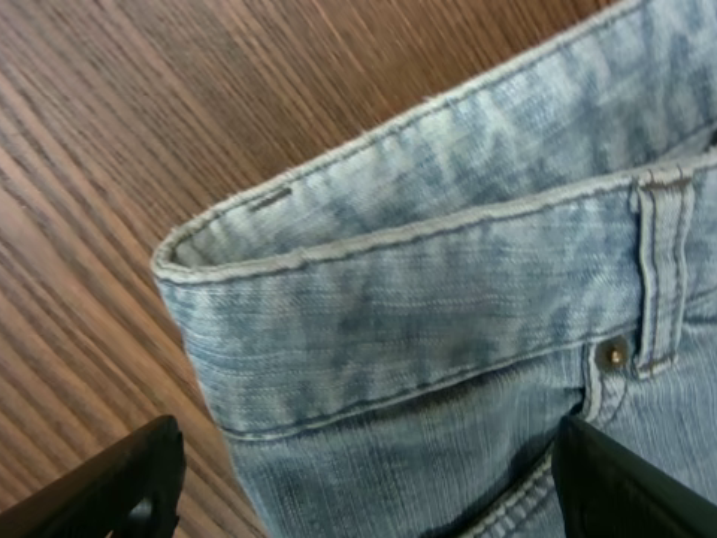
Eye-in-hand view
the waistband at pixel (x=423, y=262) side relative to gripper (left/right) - Right.
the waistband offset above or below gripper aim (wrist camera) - Up: 3.3 cm.
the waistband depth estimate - 9.3 cm.
